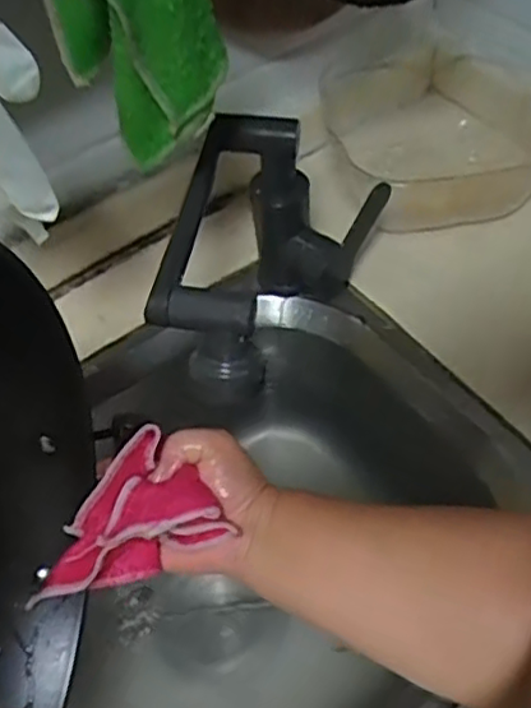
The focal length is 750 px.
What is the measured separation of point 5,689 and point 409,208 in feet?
1.68

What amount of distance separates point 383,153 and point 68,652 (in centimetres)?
56.9

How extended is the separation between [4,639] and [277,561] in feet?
0.56

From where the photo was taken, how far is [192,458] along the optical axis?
47.0 centimetres

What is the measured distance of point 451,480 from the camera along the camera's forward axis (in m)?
0.58

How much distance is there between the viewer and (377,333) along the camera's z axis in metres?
0.65

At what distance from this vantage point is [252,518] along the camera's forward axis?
0.46 metres

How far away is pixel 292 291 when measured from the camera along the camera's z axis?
0.68 meters

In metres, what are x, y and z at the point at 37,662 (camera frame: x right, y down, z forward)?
(-0.139, 0.189, 0.451)

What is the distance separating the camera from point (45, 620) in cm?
45.8

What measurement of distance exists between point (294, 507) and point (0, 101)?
27.2cm

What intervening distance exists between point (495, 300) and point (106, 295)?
37.2 cm

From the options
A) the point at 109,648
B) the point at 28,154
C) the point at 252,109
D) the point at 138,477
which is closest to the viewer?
the point at 28,154

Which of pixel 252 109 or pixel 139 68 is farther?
pixel 252 109

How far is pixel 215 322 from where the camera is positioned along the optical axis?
1.543ft

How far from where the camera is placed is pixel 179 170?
0.73 m

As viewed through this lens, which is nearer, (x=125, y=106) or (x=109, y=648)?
(x=125, y=106)

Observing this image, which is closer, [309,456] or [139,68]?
[139,68]

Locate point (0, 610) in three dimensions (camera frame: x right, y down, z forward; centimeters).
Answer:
(-15.9, 15.4, 44.6)

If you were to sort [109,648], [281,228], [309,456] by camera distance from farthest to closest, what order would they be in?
[309,456] > [281,228] > [109,648]

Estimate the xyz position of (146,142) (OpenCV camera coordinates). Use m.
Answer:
(-0.073, -0.130, 0.476)

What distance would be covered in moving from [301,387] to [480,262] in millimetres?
205

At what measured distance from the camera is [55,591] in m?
0.43
